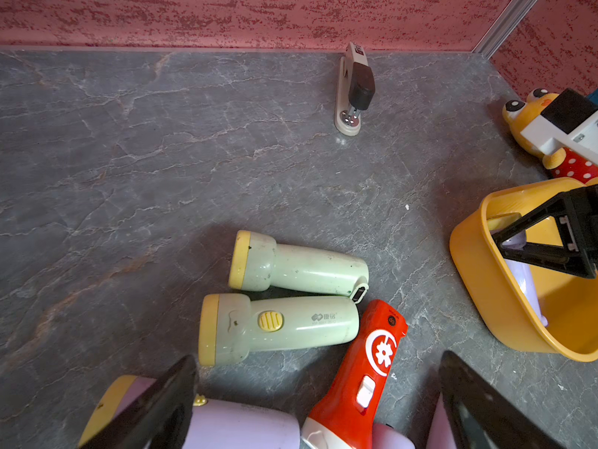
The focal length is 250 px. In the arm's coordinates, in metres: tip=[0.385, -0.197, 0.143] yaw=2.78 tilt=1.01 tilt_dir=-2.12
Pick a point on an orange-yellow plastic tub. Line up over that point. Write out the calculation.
Orange-yellow plastic tub: at (594, 311)
Going straight down, the gripper lands at: (273, 370)
Gap right in the picture ≈ 0.358 m
Gap up in the picture ≈ 0.054 m
Picture right, in the arm's axes = (cos(yaw), sin(yaw)) = (cos(2.78), sin(2.78)) = (-0.935, 0.354)
Picture up, in the arm's axes = (-sin(yaw), cos(yaw)) = (-0.354, -0.935)
Move = gap right * picture right + gap up * picture up = 0.358 * (-0.935, 0.354) + 0.054 * (-0.354, -0.935) = (-0.354, 0.076) m
New position = tip + move = (0.385, -0.197) + (-0.354, 0.076) = (0.031, -0.121) m
Distance to move = sqrt((-0.354)^2 + 0.076^2) = 0.362 m
Already lined up (within 0.02 m)? 0.362 >= 0.02, so no
